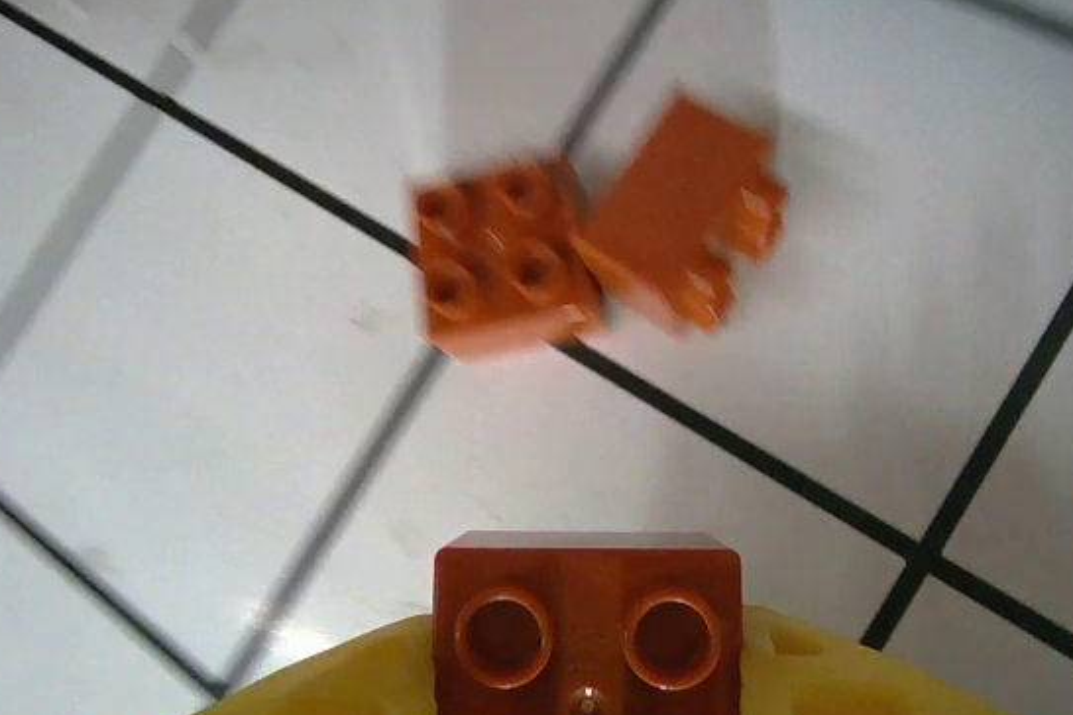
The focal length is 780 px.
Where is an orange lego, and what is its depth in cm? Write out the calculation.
Location: (588, 682)
Opposite edges: (435, 684), (739, 684)
Apparent span = 739 - 435 = 304 px
Physical span ≈ 2.5 cm
Distance = focal length * physical span / apparent span = 780 * 2.5 / 304 = 6.4 cm
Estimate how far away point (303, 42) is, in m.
0.184
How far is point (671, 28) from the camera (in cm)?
16.4
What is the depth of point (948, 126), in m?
0.148
